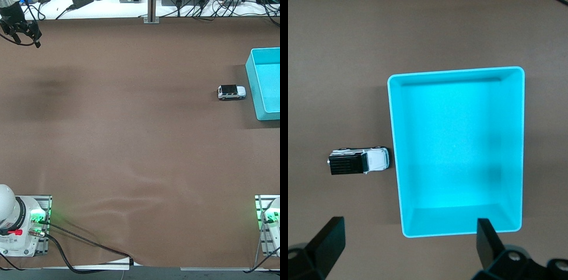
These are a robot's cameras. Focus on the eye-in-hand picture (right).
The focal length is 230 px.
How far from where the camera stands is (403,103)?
0.44 meters

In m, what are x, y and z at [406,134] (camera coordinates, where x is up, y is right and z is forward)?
(0.011, -0.042, 0.450)

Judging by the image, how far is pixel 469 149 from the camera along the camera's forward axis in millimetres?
458

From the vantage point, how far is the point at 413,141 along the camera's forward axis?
453mm

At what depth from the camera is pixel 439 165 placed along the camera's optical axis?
1.521 feet

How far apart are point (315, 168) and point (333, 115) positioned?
12.0cm

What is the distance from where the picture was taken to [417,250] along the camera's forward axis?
1.636 ft

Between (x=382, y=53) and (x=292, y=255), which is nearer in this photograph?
(x=292, y=255)

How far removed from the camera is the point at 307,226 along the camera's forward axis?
48.9 cm

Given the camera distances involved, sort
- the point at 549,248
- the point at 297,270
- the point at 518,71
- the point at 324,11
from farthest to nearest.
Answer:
1. the point at 549,248
2. the point at 324,11
3. the point at 518,71
4. the point at 297,270

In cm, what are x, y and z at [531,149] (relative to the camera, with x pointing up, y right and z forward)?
(-1.8, 21.1, 45.6)

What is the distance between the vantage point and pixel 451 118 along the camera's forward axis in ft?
1.46

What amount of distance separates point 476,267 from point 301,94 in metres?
0.52

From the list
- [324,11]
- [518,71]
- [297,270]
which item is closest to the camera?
[297,270]

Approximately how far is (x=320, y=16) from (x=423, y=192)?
39.0 centimetres

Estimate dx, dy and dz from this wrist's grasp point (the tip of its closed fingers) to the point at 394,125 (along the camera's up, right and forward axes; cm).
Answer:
(8.4, -4.2, 19.7)

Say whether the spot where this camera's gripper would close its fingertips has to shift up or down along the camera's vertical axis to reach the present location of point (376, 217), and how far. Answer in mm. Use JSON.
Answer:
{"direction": "down", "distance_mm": 108}

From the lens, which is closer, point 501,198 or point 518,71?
point 518,71

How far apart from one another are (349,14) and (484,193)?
43.6cm

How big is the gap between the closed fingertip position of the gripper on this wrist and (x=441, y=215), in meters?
0.30

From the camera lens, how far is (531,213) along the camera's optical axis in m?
0.48

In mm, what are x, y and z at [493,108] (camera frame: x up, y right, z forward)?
(61, 126, 438)

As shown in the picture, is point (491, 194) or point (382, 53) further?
point (491, 194)

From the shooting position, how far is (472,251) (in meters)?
0.50

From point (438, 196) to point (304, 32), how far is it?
41.3cm

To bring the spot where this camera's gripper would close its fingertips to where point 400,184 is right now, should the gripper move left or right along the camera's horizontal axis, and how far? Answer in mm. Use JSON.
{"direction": "left", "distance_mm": 34}

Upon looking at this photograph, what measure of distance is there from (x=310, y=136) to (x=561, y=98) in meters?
0.50
